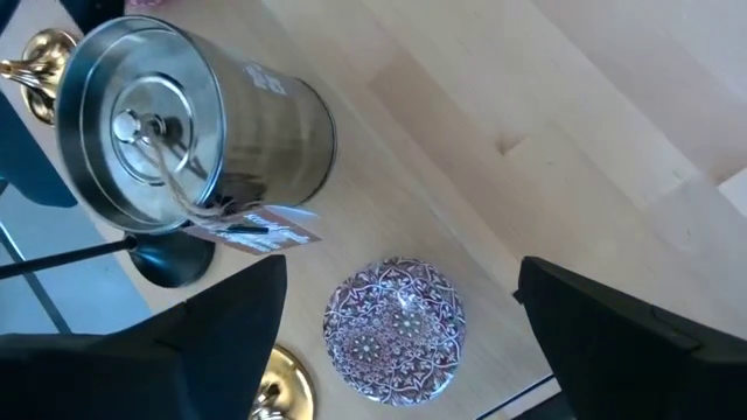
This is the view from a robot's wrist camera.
distance, fingertips to the paper tag at (252, 228) (m): 0.07
fingers to the mauve glittery round holder at (395, 317) forward along the tool axis (m): 0.04
shift to point the gripper at the mauve glittery round holder at (395, 317) (m): left 0.00, then down 0.05
